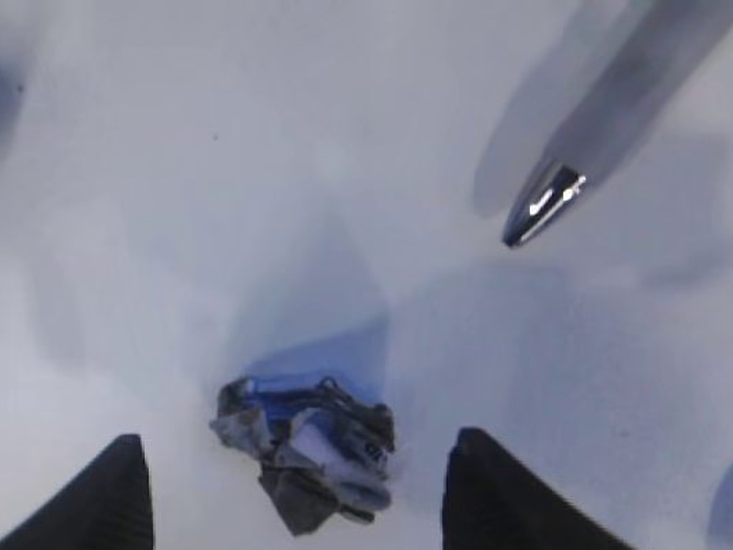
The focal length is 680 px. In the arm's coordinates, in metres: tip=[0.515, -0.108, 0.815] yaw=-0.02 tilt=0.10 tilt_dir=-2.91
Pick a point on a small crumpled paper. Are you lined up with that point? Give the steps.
Small crumpled paper: pixel (313, 451)
Spot straight below the gripper: (292, 443)
Offset right in the picture ~ 0.004 m
Offset up in the picture ~ 0.000 m
Picture right, in the arm's axes = (cos(yaw), sin(yaw)) = (cos(-0.02), sin(-0.02)) = (1.000, -0.020)
Picture up, in the arm's axes = (-sin(yaw), cos(yaw)) = (0.020, 1.000)
Move = offset right * picture right + offset up * picture up = 0.004 * (1.000, -0.020) + 0.000 * (0.020, 1.000) = (0.004, 0.000) m
New position = tip + move = (0.515, -0.108) + (0.004, 0.000) = (0.519, -0.108) m
Length of the move = sqrt(0.004**2 + 0.000**2) = 0.004 m
Lined up (within 0.02 m)? 0.004 < 0.02, so yes
